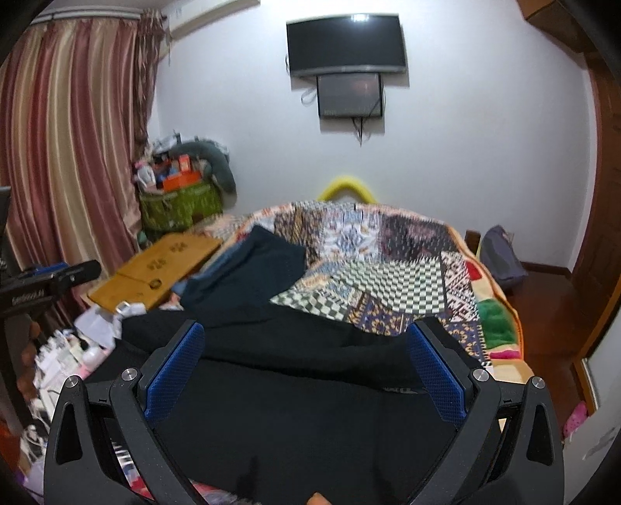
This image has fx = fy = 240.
Depth estimate for the spot at [350, 206], please. Give it in centimetres.
=> 89 cm
Which is closest to the camera between the spot at [370, 373] and the spot at [136, 151]?
=> The spot at [370, 373]
What depth would a depth sensor at the camera report for the spot at [401, 354]? Give it in centimetres.
=> 28 cm
camera to the spot at [172, 101] distance pls
Give it in centimetres.
=> 154 cm
What depth would a depth sensor at the camera report for the spot at [128, 236]? Give it in centimetres.
=> 144 cm
